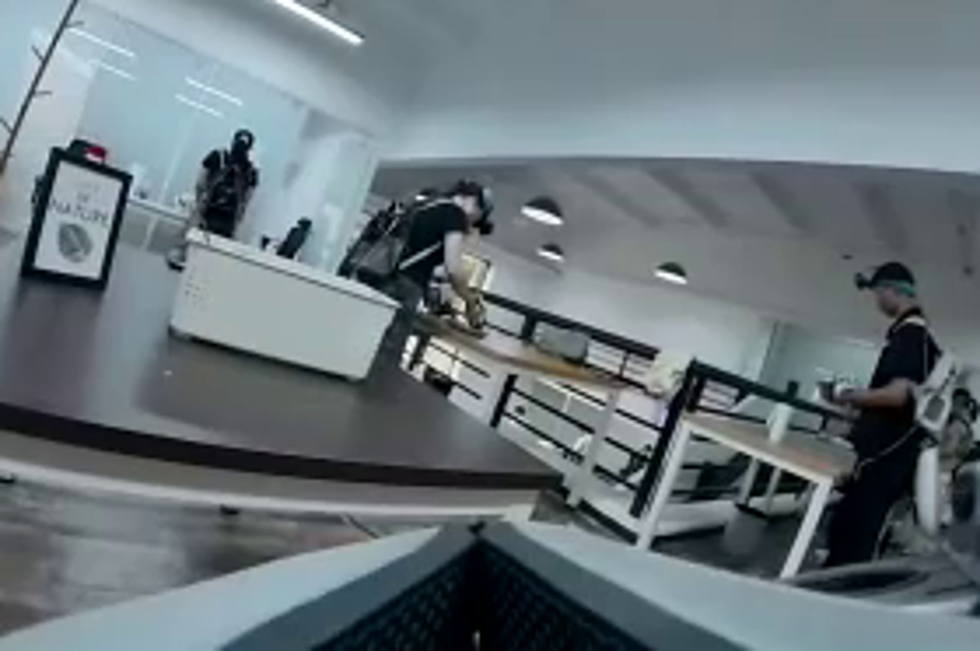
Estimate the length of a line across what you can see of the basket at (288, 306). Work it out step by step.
True size ≈ 32.6 cm
Edges: (180, 280), (380, 343)
Size in pixels = √((380 - 180)² + (343 - 280)²) = 210 px
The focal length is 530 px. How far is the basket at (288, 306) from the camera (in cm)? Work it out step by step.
Distance = focal length · true size / size in pixels = 530 · 32.6 / 210 = 82.3 cm
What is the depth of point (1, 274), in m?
0.617
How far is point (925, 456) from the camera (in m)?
1.907
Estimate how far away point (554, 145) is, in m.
4.092
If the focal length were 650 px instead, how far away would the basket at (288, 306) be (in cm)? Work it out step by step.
Distance = focal length · true size / size in pixels = 650 · 32.6 / 210 = 100.9 cm
